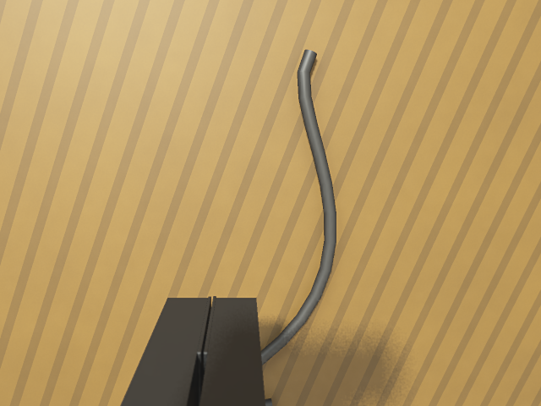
The estimated depth of pixel x=163, y=73 from the camera is 182 mm.
Comparing how far pixel x=472, y=303 and pixel x=5, y=193 are from the camera, the farther is pixel x=472, y=303.
Looking through the camera, pixel x=425, y=196 is about 209 mm away.
In this image, the depth of pixel x=515, y=85 is roughly 205 mm.
Relative to the camera, pixel x=1, y=403 sits at a depth of 200 mm.
The distance from the camera to pixel x=319, y=336 is 216 mm.
